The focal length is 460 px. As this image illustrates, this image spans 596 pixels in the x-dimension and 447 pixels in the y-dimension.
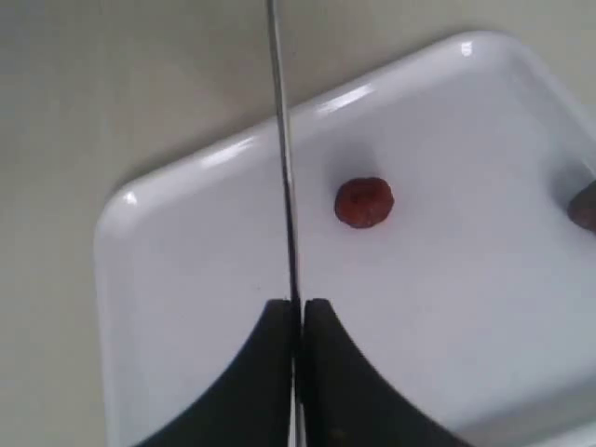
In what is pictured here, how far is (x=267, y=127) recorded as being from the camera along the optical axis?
0.861ft

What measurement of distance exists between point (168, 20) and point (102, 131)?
0.329 ft

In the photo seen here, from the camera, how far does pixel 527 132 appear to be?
8.69 inches

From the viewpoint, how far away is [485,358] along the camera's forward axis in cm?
18.5

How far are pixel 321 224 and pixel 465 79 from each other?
0.356 feet

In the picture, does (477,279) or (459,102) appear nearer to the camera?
(477,279)

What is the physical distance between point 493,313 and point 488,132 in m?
0.09

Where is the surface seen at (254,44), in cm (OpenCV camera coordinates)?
(-2.8, -10.8, 30.9)

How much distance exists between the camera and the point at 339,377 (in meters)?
0.08

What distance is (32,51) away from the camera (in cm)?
38.7

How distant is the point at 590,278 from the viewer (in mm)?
186

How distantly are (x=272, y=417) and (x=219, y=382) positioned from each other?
1.5 centimetres

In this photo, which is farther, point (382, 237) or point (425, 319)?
point (382, 237)

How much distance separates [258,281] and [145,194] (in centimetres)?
9.4

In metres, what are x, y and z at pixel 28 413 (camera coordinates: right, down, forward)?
(-0.139, 0.108, 0.239)

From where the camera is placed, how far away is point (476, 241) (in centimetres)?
20.6

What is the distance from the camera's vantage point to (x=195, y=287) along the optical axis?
0.24 metres

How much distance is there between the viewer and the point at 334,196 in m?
0.24

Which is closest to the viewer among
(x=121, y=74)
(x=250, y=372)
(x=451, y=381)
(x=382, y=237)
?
(x=250, y=372)

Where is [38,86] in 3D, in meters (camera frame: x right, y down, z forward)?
(-0.203, -0.093, 0.364)

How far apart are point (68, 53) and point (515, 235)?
352 millimetres

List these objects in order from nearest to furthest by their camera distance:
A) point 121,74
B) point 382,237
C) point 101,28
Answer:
point 382,237
point 121,74
point 101,28
